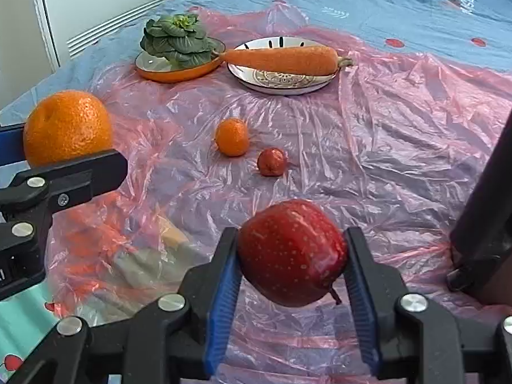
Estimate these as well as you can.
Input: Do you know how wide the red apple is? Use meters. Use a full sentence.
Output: From the image, the width of the red apple is estimated at 0.034 meters.
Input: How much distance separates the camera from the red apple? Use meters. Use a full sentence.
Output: By my estimate, the red apple is 0.099 meters from the camera.
